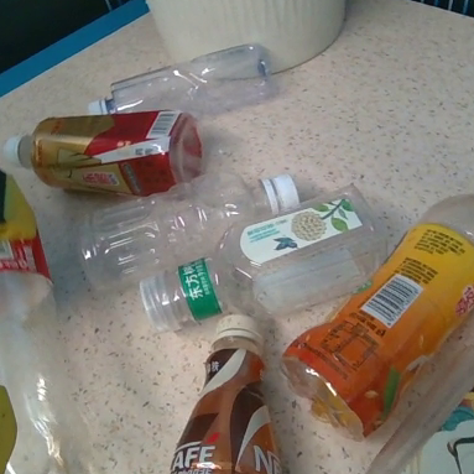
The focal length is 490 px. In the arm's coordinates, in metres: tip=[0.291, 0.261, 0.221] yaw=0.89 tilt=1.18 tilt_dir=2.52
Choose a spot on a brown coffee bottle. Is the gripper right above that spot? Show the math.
Brown coffee bottle: at (233, 453)
Where the gripper would land: below the image
Gap right in the image ≈ -0.032 m
Gap up in the image ≈ 0.037 m
Image right, in the arm's axes = (cos(yaw), sin(yaw)) = (cos(0.89), sin(0.89)) = (0.629, 0.777)
Image up, in the arm's axes = (-sin(yaw), cos(yaw)) = (-0.777, 0.629)
Move = gap right × image right + gap up × image up = -0.032 × (0.629, 0.777) + 0.037 × (-0.777, 0.629) = (-0.049, -0.002) m
Goal = tip + move = (0.291, 0.261) + (-0.049, -0.002) = (0.242, 0.259) m
Distance to move = √((-0.049)² + (-0.002)²) = 0.049 m
Lined up (within 0.02 m)? 0.049 ≥ 0.02, so no
